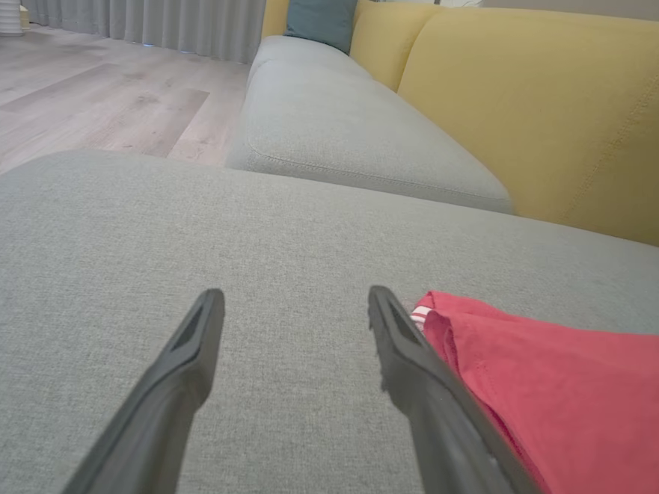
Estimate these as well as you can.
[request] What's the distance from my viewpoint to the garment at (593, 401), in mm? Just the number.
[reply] 209
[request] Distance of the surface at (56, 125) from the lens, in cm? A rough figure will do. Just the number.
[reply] 133
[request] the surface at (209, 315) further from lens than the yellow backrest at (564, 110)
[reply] No
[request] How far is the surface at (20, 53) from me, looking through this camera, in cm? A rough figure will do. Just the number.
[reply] 209
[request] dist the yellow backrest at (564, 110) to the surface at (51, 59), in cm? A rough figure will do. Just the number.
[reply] 271
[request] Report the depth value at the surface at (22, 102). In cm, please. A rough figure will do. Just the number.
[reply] 144
